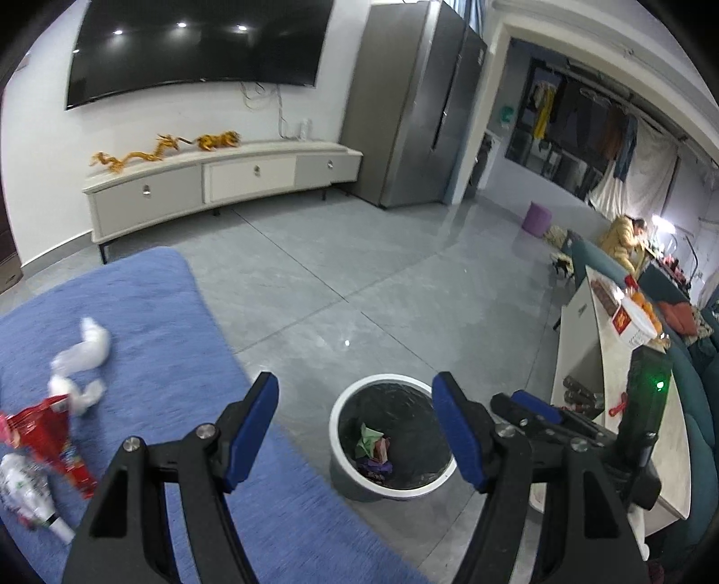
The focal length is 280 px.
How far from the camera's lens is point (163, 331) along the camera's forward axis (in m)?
0.255

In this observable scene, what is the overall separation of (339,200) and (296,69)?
1.049 meters

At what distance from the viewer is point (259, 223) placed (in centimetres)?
147.3

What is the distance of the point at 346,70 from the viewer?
5.090 ft

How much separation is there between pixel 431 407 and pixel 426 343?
1.673ft

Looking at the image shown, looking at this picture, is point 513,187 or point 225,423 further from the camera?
point 513,187

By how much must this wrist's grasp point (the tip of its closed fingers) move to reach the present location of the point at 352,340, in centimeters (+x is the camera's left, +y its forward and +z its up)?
(1.2, 82.4, -9.6)

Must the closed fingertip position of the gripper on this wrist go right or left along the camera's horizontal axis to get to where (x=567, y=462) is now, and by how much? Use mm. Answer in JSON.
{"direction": "right", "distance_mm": 66}

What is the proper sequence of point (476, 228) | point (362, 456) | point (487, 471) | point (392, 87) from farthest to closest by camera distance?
point (476, 228) → point (392, 87) → point (362, 456) → point (487, 471)

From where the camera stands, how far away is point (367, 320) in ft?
3.456

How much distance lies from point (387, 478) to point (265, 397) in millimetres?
575

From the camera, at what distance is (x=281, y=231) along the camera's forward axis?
4.774ft

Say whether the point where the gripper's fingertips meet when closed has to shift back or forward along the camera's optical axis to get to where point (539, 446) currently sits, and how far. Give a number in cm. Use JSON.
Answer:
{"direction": "back", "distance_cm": 6.2}

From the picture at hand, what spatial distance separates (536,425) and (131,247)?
164.3cm

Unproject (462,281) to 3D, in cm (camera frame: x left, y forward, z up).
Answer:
(-59.1, 145.3, 12.0)

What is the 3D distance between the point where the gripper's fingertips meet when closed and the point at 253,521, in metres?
0.150

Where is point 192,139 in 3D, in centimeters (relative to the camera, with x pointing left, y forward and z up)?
(93.5, 116.9, 93.3)

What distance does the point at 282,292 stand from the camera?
107.2 cm

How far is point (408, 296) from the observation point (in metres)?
1.229

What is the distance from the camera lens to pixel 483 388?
90.1 centimetres

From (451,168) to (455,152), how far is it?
17.7 centimetres

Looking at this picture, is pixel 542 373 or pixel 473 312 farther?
pixel 473 312

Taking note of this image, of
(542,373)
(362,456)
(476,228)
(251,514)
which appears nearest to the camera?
(251,514)

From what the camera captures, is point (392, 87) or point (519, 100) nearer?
point (392, 87)

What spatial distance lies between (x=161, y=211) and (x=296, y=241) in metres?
0.751

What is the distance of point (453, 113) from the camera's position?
5.867ft

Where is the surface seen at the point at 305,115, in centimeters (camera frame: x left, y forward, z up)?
(35.9, 161.7, 134.1)
